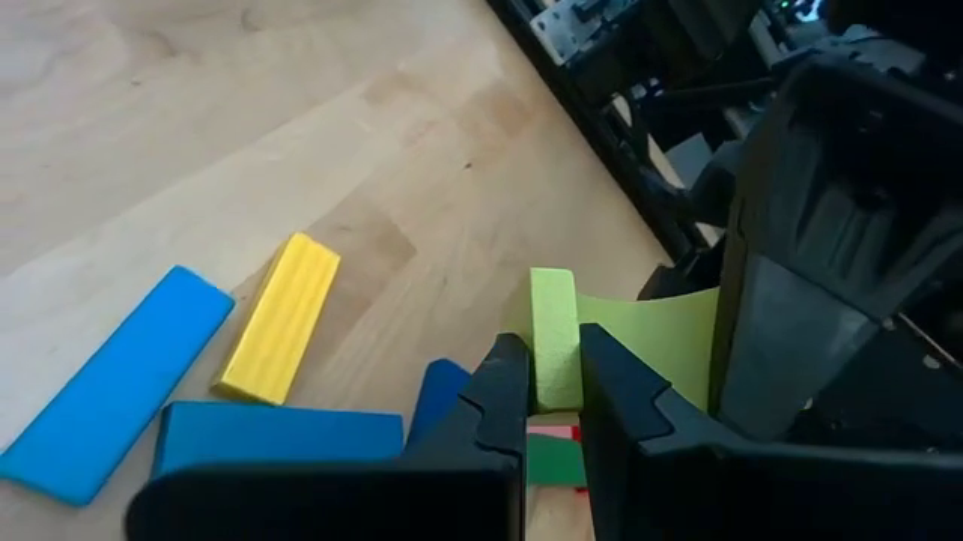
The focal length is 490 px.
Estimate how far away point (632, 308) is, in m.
0.116
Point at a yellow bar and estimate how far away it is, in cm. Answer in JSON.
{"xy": [256, 377], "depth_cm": 17.9}
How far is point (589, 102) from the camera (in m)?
0.484
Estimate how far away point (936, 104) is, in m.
0.098
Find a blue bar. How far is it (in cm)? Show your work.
Pixel: (62, 459)
Edge pixels: (87, 361), (151, 418)
Apparent size = √((151 - 87)² + (418 - 361)²) = 86 px
Physical size ≈ 2.5 cm
Distance = focal length · physical size / apparent size = 490 · 2.5 / 86 = 14.2 cm
